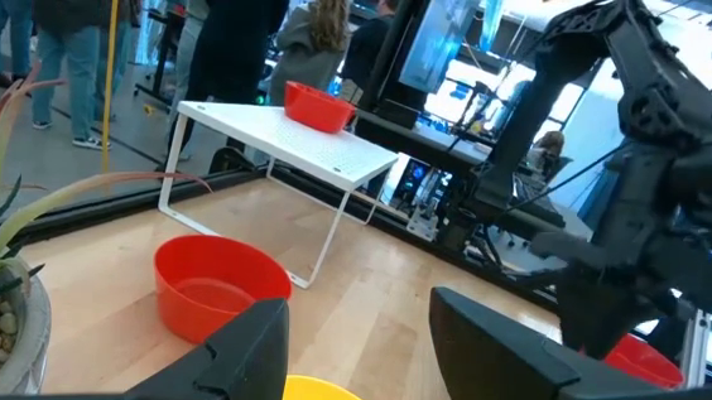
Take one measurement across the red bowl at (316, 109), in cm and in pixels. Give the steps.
Physical span ≈ 10.3 cm
Edge pixels: (285, 97), (347, 121)
Span in the image = √((347 − 285)² + (121 − 97)²) = 66 px
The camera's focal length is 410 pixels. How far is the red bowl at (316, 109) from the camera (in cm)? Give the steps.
Distance = focal length × physical span / span in the image = 410 × 10.3 / 66 = 64.0 cm
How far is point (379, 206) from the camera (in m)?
0.81
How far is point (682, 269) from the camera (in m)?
0.34
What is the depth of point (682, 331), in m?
0.63
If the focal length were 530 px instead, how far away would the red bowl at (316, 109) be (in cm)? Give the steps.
Distance = focal length × physical span / span in the image = 530 × 10.3 / 66 = 82.7 cm
